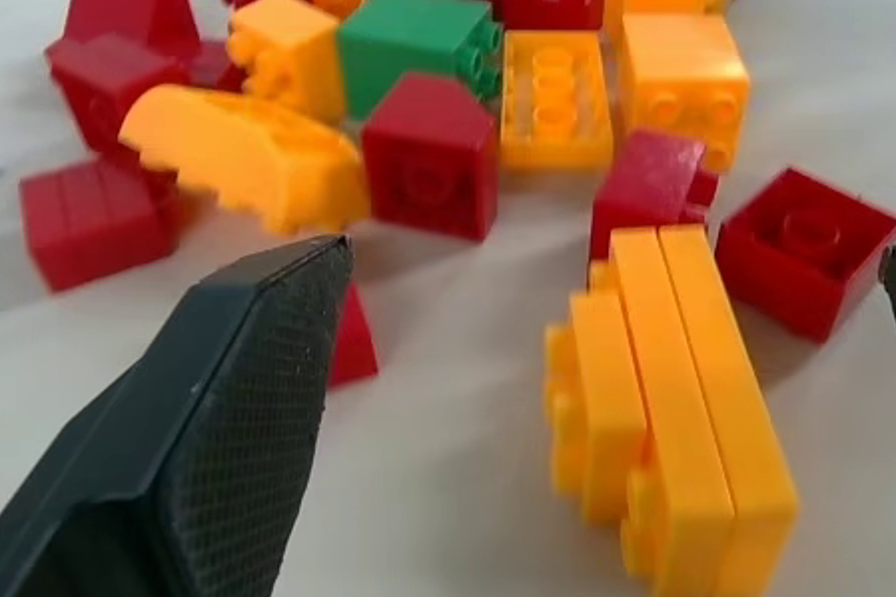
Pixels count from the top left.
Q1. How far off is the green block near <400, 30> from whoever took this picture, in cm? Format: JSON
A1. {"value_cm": 22.7}

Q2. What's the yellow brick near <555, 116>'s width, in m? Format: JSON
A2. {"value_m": 0.032}

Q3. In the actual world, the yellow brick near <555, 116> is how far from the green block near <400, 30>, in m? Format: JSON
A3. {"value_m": 0.051}

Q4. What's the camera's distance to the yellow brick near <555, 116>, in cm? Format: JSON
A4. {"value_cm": 23.3}

